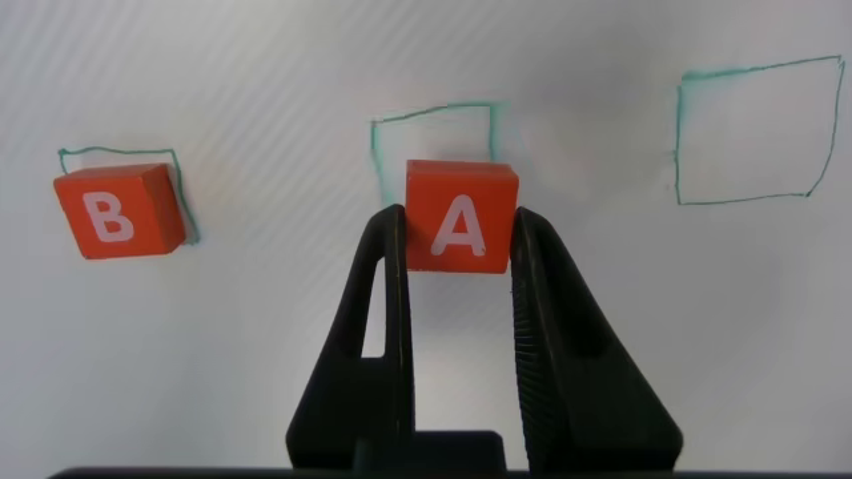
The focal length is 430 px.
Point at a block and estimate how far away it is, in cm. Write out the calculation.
Pixel: (459, 193)
Edge pixels: (406, 214), (512, 219)
Span in the image = √((512 − 406)² + (219 − 214)²) = 106 px
Real span ≈ 3.0 cm
Depth = focal length × real span / span in the image = 430 × 3.0 / 106 = 12.2 cm
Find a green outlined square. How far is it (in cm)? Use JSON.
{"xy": [694, 79], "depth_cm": 14.7}
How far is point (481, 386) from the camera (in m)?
0.196
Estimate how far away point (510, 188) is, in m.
0.116
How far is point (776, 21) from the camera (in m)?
0.141
